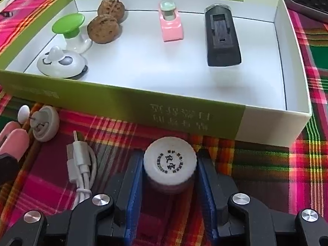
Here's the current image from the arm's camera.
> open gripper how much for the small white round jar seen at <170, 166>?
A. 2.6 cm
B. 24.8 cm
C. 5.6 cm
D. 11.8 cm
A.
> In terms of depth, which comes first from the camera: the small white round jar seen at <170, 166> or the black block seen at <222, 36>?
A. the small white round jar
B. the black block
A.
